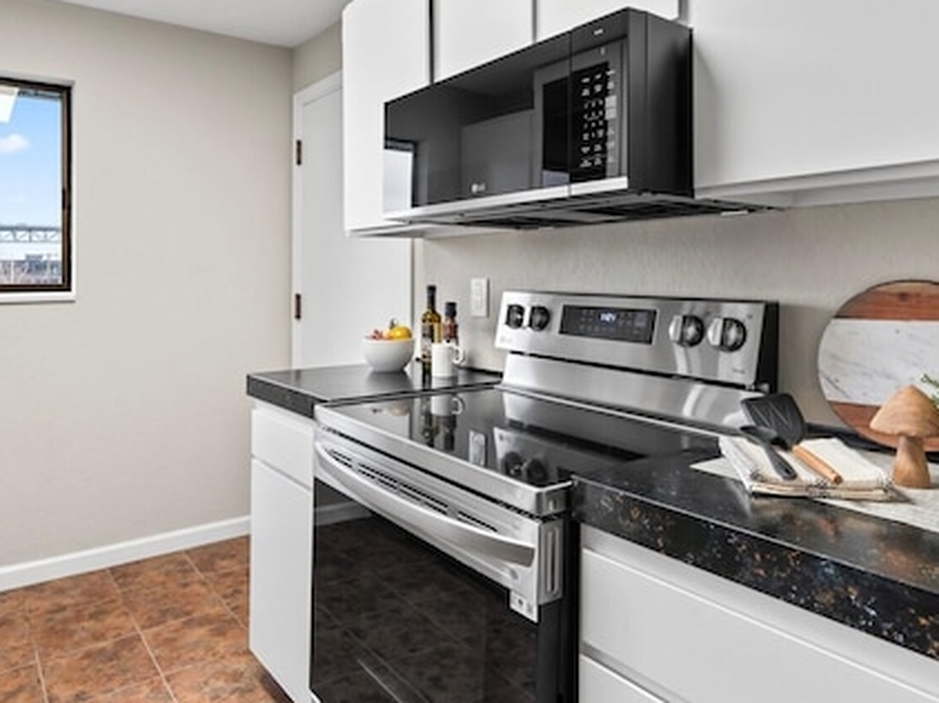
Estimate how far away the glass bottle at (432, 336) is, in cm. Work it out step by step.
Opposite edges: (432, 284), (428, 377)
Physical size ≈ 30.5 cm
Size in pixels = √((432 - 428)² + (377 - 284)²) = 93 px
Focal length ≈ 720 px
Distance from the camera = focal length · physical size / size in pixels = 720 · 30.5 / 93 = 236.1 cm
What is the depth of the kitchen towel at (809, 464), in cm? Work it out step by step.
Opposite edges: (727, 464), (886, 472)
Physical size ≈ 23.0 cm
Size in pixels = √((886 - 727)² + (472 - 464)²) = 159 px
Distance from the camera = focal length · physical size / size in pixels = 720 · 23.0 / 159 = 104.2 cm
